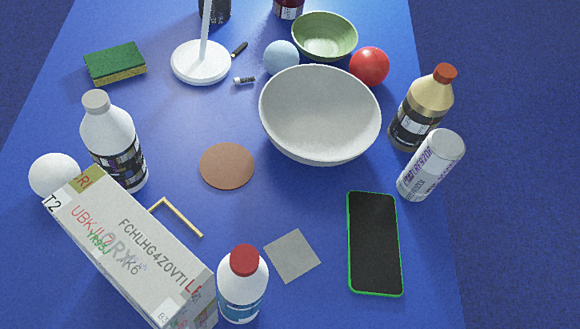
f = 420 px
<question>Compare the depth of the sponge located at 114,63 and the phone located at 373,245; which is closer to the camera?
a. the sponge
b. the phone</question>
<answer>b</answer>
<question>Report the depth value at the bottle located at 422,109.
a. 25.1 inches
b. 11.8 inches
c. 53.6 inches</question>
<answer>a</answer>
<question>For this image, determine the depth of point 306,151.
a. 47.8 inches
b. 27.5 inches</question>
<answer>b</answer>
